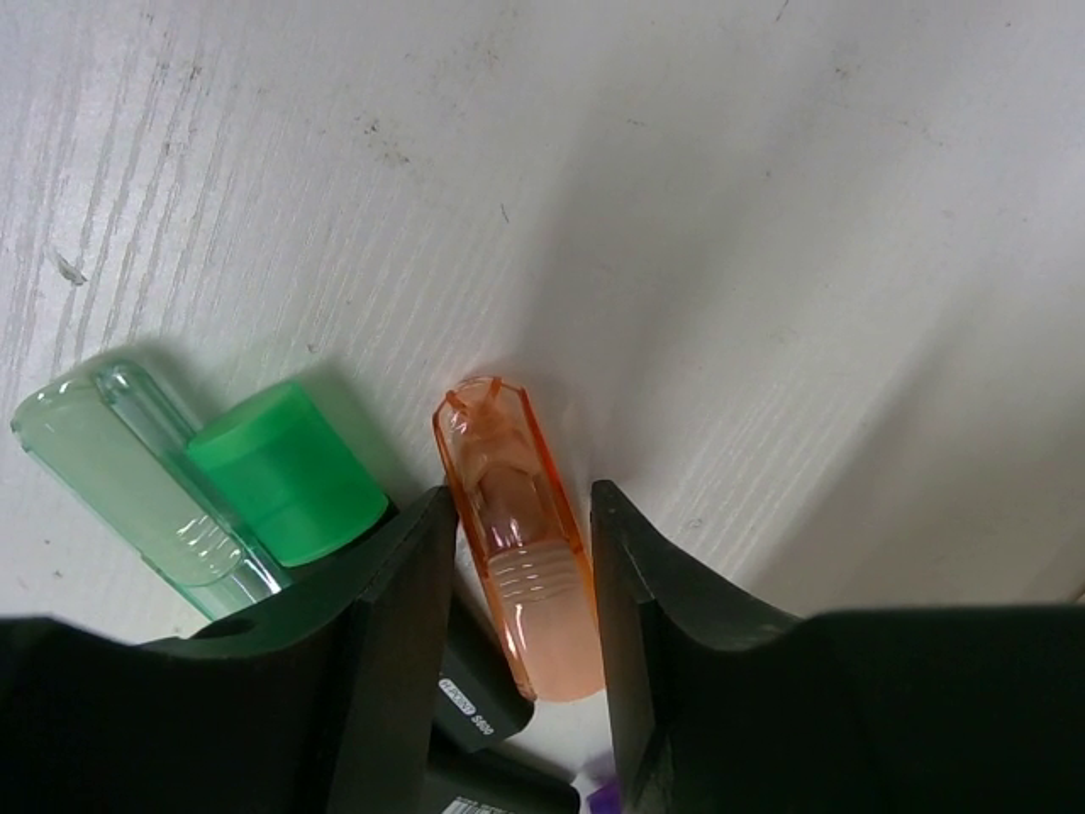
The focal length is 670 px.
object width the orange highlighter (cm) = 2.2
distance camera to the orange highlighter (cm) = 13.6
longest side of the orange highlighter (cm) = 7.5
